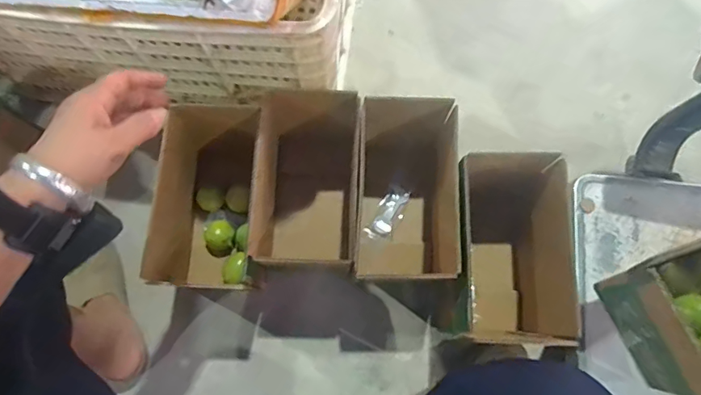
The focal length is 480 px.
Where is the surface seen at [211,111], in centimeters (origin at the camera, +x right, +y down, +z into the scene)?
(-18.6, -11.6, 63.7)

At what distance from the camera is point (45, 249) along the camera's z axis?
36.6 centimetres

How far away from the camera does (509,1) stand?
90.4 cm

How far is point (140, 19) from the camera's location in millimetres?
551

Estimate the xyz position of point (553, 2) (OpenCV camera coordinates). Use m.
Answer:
(0.376, -0.362, 0.895)

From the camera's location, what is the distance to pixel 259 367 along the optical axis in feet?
2.455

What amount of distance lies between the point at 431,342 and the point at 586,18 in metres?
0.644

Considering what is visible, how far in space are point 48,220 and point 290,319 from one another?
1.608ft

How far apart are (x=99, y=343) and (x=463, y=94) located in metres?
0.699

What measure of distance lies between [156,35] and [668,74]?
34.06 inches

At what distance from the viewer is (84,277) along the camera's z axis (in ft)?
2.381

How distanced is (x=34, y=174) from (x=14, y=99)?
0.638m

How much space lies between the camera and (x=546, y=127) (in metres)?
0.831

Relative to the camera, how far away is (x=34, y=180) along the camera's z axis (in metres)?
0.346

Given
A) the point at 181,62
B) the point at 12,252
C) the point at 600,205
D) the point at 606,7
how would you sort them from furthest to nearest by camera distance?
the point at 606,7 → the point at 600,205 → the point at 181,62 → the point at 12,252

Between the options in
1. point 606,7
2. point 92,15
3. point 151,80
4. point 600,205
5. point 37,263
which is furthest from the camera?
point 606,7

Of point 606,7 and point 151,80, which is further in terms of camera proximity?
point 606,7

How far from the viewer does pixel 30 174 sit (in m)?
0.345

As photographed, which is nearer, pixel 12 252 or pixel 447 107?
pixel 12 252

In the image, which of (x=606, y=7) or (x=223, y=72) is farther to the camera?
(x=606, y=7)

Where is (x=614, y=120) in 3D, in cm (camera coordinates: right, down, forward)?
(45.6, -13.3, 84.1)

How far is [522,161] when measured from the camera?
26.13 inches

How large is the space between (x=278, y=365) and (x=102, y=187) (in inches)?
16.44
